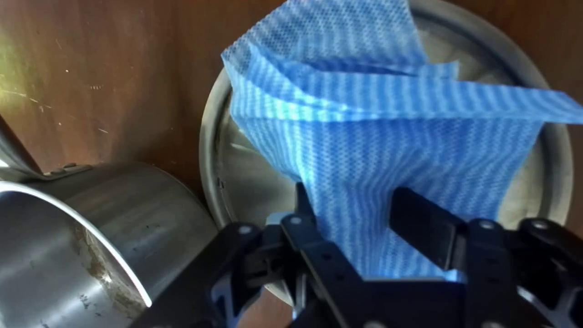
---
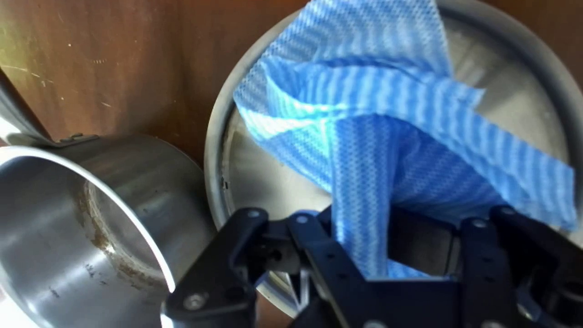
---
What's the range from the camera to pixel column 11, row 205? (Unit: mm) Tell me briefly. About 231 millimeters.
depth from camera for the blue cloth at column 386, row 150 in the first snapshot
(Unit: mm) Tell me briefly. 137 millimeters.
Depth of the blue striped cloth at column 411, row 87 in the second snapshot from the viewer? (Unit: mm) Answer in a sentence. It's 118 millimeters away.
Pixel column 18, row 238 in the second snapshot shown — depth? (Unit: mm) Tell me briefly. About 241 millimeters.
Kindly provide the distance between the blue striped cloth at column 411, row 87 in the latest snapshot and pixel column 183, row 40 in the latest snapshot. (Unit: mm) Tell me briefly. roughly 160 millimeters
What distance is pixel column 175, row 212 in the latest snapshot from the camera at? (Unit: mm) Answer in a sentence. Its depth is about 194 millimeters.
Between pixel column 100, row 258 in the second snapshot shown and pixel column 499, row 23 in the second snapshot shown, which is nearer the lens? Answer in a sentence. The nearer one is pixel column 499, row 23 in the second snapshot shown.
